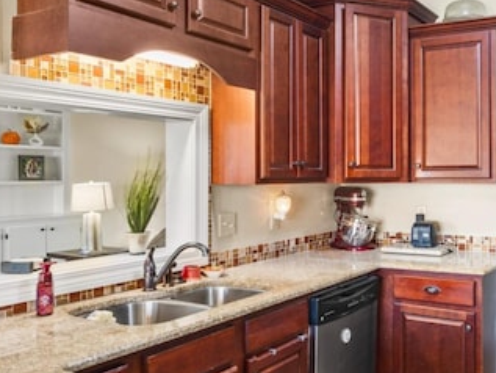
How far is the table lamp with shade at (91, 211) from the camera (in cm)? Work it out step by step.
Edge pixels: (89, 181), (98, 251)
Real size ≈ 34.3 cm
Apparent size = √((98 - 89)² + (251 - 181)²) = 71 px
Focal length ≈ 590 px
Distance from the camera = focal length × real size / apparent size = 590 × 34.3 / 71 = 285.0 cm
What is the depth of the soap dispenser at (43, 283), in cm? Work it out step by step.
Edge pixels: (45, 257), (45, 316)
Real size ≈ 21.3 cm
Apparent size = 316 - 257 = 59 px
Distance from the camera = focal length × real size / apparent size = 590 × 21.3 / 59 = 213.0 cm
